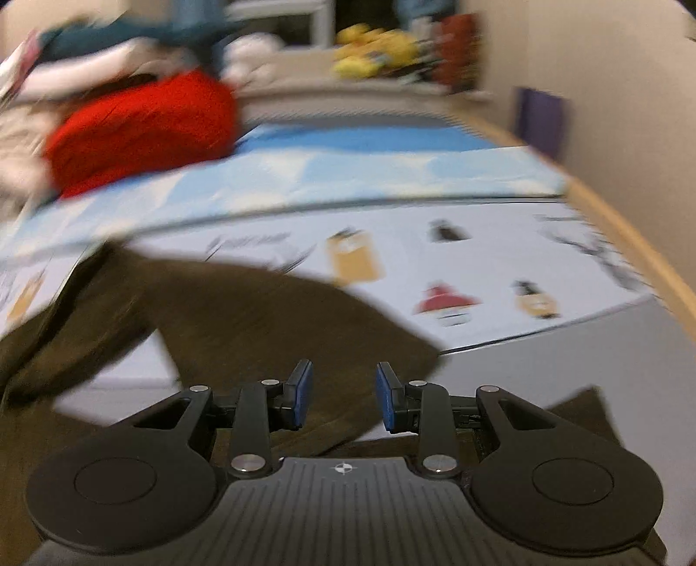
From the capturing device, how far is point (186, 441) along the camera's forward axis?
0.060 metres

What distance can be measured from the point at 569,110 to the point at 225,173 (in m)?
1.228

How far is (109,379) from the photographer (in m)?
0.273

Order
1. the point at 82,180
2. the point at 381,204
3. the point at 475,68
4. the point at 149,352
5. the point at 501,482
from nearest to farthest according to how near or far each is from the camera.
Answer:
the point at 501,482 → the point at 149,352 → the point at 381,204 → the point at 82,180 → the point at 475,68

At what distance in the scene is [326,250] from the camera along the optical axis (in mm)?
447

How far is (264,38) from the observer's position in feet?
3.205

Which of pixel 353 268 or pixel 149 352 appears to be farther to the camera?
pixel 353 268

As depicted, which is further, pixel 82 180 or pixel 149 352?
pixel 82 180

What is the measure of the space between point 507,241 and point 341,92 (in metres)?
0.965

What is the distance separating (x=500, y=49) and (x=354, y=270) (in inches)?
49.28

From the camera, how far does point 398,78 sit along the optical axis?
1.098m

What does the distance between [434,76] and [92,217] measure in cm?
136.7

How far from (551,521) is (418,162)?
76.7 cm

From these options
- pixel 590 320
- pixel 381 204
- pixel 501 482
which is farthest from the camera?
pixel 381 204

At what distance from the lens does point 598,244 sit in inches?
19.48

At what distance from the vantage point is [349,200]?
1.821 feet

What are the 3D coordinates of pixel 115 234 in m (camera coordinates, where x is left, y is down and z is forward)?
(0.421, -0.108, 0.487)

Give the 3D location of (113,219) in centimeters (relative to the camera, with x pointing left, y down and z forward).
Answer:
(44.9, -14.2, 50.7)

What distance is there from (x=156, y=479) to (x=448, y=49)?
150.4cm

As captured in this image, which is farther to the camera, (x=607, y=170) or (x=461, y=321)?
(x=607, y=170)

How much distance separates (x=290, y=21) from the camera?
1.476 metres

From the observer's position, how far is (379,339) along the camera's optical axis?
32.4 cm

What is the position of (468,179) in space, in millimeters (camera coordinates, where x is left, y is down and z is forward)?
(-272, -247, 647)
